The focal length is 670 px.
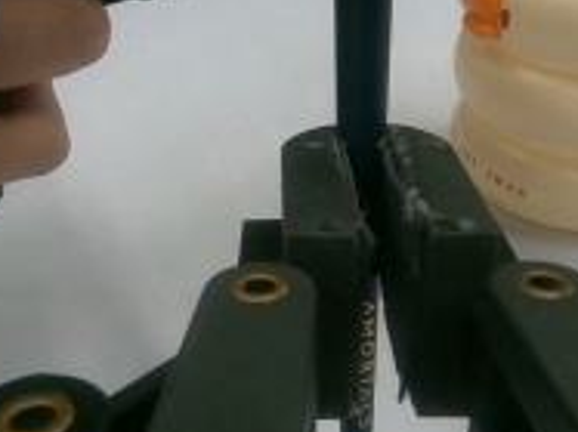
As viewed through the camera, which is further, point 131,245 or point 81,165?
point 81,165

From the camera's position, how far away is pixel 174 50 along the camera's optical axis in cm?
41.0

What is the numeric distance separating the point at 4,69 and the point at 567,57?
0.510ft

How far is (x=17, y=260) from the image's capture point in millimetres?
275

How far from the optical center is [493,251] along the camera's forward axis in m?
0.082

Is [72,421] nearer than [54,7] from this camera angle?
Yes

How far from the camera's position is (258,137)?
12.83 inches

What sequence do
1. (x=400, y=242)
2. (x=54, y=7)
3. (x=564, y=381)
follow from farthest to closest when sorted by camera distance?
(x=54, y=7), (x=400, y=242), (x=564, y=381)

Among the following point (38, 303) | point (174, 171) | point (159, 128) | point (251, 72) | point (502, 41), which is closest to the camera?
point (502, 41)

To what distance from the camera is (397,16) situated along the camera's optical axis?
413mm

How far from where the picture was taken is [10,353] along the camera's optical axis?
238mm

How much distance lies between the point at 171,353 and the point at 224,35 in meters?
0.248

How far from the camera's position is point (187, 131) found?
336mm

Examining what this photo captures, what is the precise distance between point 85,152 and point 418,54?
187 mm

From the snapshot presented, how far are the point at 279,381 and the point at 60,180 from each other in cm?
27.8

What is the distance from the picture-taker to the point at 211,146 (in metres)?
0.323

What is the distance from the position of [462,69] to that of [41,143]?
15.0 centimetres

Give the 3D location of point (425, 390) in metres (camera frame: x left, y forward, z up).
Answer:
(-0.017, 0.086, -0.022)

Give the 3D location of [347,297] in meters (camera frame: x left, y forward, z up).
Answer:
(-0.007, 0.083, -0.010)

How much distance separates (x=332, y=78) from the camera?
36.1 centimetres

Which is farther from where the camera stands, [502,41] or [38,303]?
[38,303]

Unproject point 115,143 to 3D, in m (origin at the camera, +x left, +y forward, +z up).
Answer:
(0.086, 0.335, 0.036)

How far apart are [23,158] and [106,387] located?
0.093m
